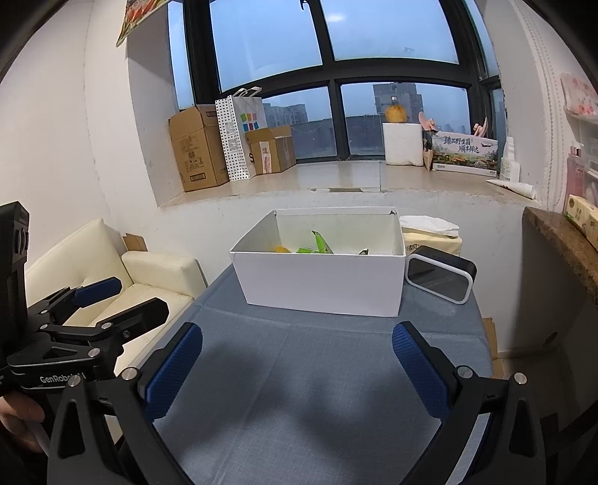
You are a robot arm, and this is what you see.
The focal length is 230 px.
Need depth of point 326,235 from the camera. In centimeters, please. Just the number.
53.1
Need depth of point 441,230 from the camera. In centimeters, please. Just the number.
37.9
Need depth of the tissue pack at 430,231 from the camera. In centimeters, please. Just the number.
39.1
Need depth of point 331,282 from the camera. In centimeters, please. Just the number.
34.7
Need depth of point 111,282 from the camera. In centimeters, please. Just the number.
17.8
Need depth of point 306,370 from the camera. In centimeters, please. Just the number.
29.6
